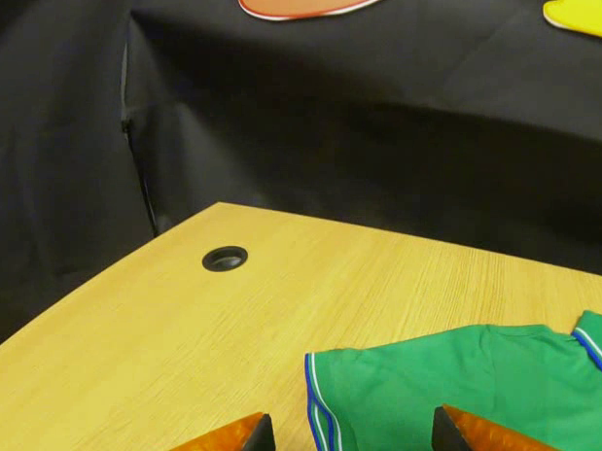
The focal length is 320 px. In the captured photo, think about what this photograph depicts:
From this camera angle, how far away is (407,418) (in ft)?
0.537

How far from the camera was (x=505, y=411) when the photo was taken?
0.148 meters

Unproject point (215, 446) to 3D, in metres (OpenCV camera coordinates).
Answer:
(-0.037, 0.091, 0.086)

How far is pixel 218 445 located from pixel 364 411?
127mm

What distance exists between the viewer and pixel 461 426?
8.8cm

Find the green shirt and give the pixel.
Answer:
(525, 395)

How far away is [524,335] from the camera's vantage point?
20.9 cm

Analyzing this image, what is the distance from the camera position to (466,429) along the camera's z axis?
85 millimetres

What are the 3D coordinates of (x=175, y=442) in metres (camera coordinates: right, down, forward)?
(-0.098, 0.167, 0.156)

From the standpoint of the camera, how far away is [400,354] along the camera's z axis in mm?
217

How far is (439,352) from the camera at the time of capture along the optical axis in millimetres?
214

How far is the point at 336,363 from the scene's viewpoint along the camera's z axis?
0.702ft
